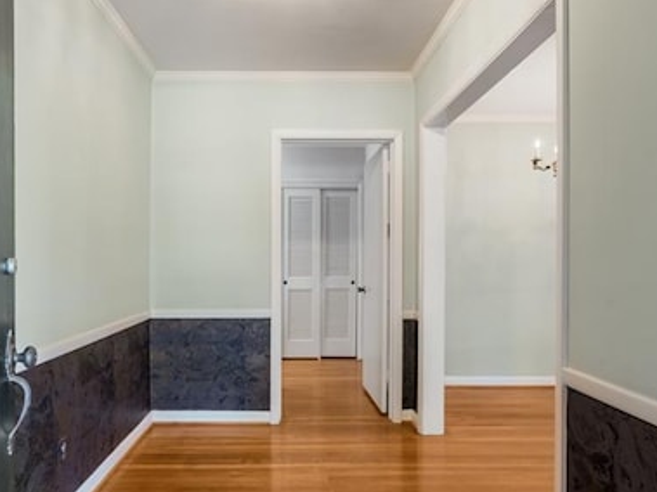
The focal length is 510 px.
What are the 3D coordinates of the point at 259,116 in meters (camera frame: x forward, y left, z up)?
(3.59, 0.50, 0.90)

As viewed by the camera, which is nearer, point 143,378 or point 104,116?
point 104,116

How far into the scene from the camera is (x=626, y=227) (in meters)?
1.36

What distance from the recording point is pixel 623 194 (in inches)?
54.3

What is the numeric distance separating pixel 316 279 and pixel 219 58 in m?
3.32

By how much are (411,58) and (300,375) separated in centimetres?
325

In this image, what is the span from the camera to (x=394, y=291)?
3.61 meters

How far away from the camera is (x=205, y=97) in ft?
11.7

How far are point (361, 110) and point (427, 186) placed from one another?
0.74 metres

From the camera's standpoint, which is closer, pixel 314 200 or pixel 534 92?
pixel 534 92

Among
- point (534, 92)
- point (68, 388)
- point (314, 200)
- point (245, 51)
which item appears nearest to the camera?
point (68, 388)

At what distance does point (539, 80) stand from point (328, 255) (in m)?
3.11

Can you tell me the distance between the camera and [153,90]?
353 cm

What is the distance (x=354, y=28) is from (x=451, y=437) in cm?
258

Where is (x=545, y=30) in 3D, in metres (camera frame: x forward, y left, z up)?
(1.95, -0.78, 0.79)

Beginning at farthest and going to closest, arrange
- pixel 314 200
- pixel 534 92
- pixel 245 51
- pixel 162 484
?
1. pixel 314 200
2. pixel 534 92
3. pixel 245 51
4. pixel 162 484

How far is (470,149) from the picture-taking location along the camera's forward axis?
4.70 metres

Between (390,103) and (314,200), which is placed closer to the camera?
(390,103)

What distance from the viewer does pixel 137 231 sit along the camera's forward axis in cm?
320

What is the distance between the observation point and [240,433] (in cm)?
332

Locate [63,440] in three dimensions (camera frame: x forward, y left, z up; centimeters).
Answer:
(206, 111, -81)

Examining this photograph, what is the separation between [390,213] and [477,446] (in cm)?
160

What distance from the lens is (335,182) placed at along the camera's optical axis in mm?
6166
